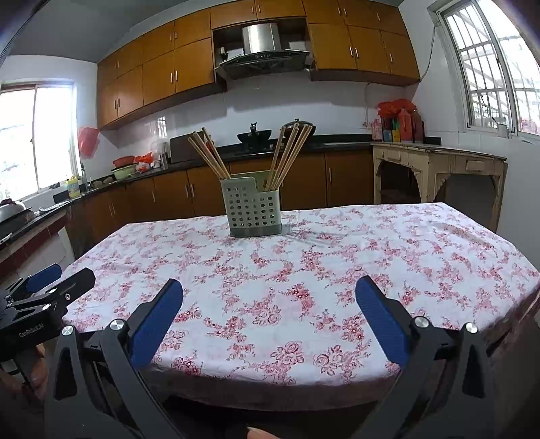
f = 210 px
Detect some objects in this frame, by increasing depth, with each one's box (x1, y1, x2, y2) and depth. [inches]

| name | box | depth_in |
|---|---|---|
| white floral tablecloth | [62, 204, 540, 410] | 9.6 |
| range hood | [215, 23, 309, 80] | 52.8 |
| brown wooden cabinet | [174, 38, 215, 93] | 57.1 |
| brown wooden cabinet | [142, 51, 175, 105] | 60.3 |
| brown wooden cabinet | [325, 148, 374, 207] | 61.5 |
| brown wooden cabinet | [117, 66, 143, 117] | 62.3 |
| brown wooden cabinet | [280, 154, 326, 210] | 64.2 |
| brown wooden cabinet | [187, 166, 225, 216] | 66.6 |
| brown wooden cabinet | [153, 171, 195, 220] | 68.1 |

